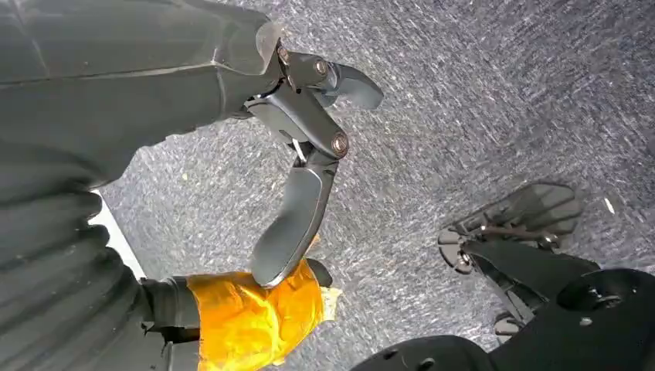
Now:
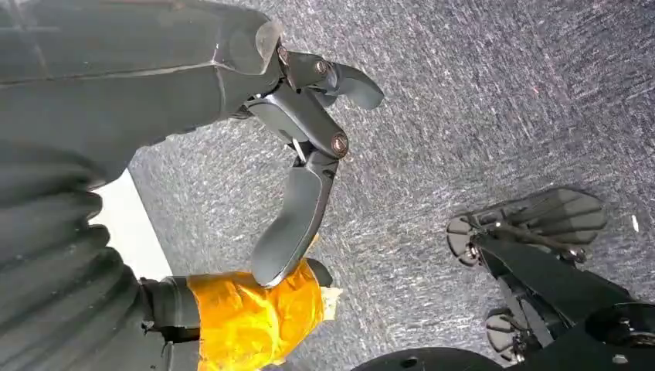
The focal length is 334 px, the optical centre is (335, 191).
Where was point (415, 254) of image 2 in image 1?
[413, 272]
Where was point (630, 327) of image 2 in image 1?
[598, 294]
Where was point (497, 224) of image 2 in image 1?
[483, 227]
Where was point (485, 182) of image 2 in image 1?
[465, 190]
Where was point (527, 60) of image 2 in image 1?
[478, 73]
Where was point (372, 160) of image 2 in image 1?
[356, 186]
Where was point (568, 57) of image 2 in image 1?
[513, 65]
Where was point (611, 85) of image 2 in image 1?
[556, 83]
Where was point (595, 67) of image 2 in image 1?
[538, 70]
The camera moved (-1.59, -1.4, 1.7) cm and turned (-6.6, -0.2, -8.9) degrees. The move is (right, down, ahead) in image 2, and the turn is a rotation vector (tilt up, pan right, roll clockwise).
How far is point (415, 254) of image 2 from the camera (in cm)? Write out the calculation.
In image 1: (413, 272)
Lens distortion: small
Corrected for the turn = (413, 272) rotated by (6.6, 0.2, 8.9) degrees = (402, 243)
Disparity in x = 402 − 415 = -13 px
Pixels from centre = 402 − 335 = 67 px
Depth = (focal length × move right − pixels from centre × move ahead) ÷ disparity = (334 × (-1.59) − 67 × 1.7) ÷ (-13) = (-531.06 − 113.9) ÷ (-13) = -644.96 ÷ (-13) = 49.6 cm
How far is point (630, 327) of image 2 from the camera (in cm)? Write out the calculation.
In image 1: (598, 294)
Lens distortion: small
Corrected for the turn = (598, 294) rotated by (6.6, 0.2, 8.9) degrees = (575, 291)
Disparity in x = 575 − 630 = -55 px
Pixels from centre = 575 − 335 = 240 px
Depth = (focal length × move right − pixels from centre × move ahead) ÷ disparity = (334 × (-1.59) − 240 × 1.7) ÷ (-55) = (-531.06 − 408) ÷ (-55) = -939.06 ÷ (-55) = 17.1 cm
